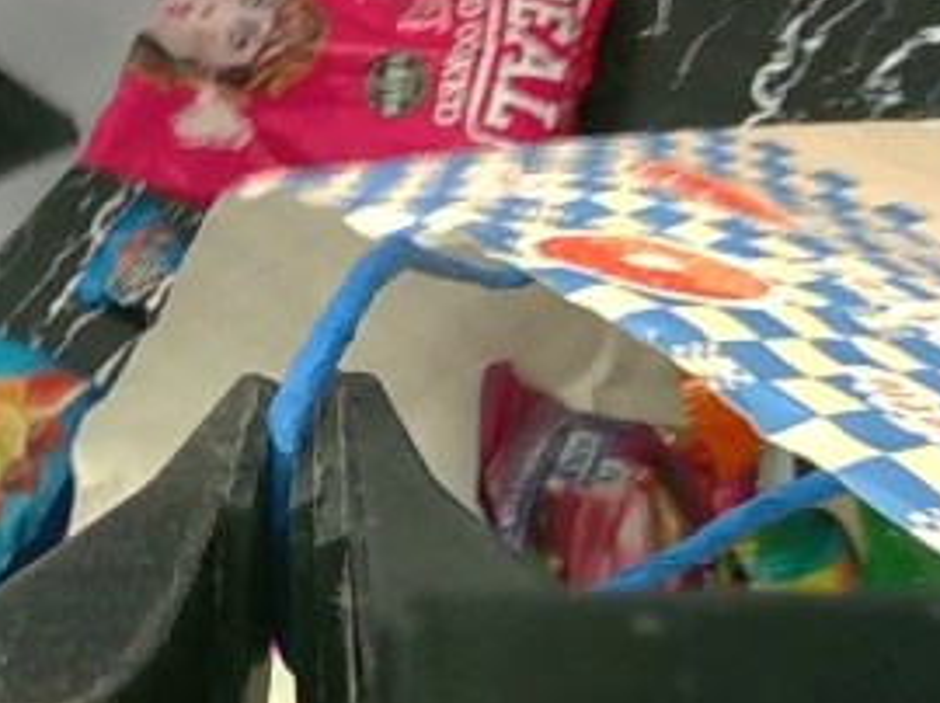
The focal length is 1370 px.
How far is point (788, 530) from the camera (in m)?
0.438
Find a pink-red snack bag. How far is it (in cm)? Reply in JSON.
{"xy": [266, 57], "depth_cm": 66.8}
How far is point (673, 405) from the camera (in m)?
0.502
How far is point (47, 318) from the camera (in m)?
0.780
